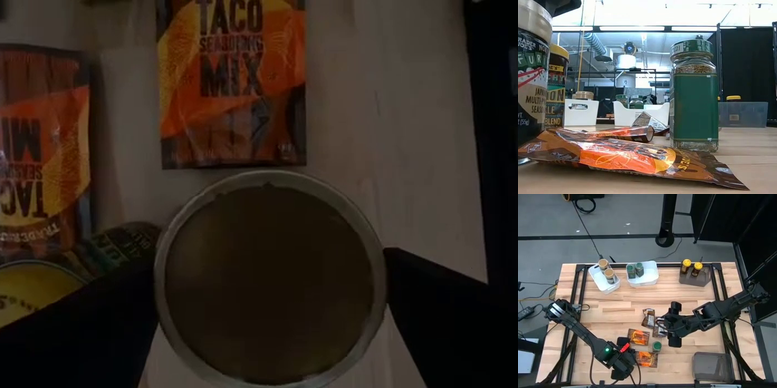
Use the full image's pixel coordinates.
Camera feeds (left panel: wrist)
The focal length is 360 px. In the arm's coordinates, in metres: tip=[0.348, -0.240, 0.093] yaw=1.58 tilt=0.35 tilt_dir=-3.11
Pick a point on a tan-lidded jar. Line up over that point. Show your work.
Tan-lidded jar: pixel (267, 283)
Spot straight below the gripper: (275, 266)
Gap right in the image ≈ -0.003 m
Gap up in the image ≈ -0.002 m
Image right, in the arm's axes = (cos(yaw), sin(yaw)) = (cos(1.58), sin(1.58)) = (-0.009, 1.000)
Image up, in the arm's axes = (-sin(yaw), cos(yaw)) = (-1.000, -0.009)
Move = gap right × image right + gap up × image up = -0.003 × (-0.009, 1.000) + (-0.002) × (-1.000, -0.009) = (0.002, -0.003) m
Target = tip + move = (0.348, -0.240) + (0.002, -0.003) = (0.350, -0.243) m
Length of the move = √(0.002² + (-0.003)²) = 0.004 m
Lined up already (within 0.02 m)? 0.004 < 0.02, so yes
